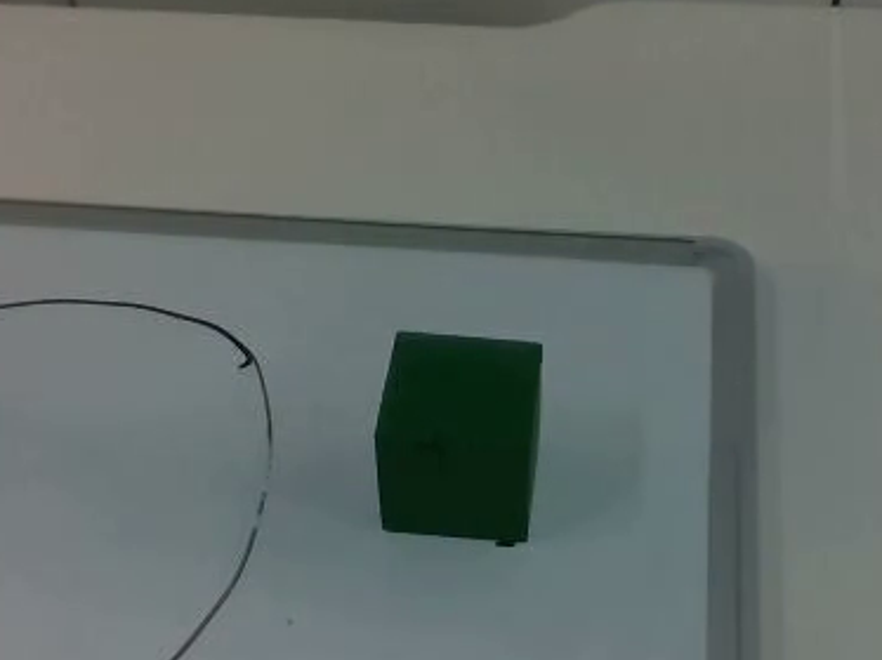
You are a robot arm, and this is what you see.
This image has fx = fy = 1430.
Camera distance of the green cube? I need it in inches. A rough figure will do. Leave out the unit.
Answer: 18
How wide do my fingers need to spread to hold the green cube? I need it in inches. A rough figure will do. Leave out the unit.
Answer: 2
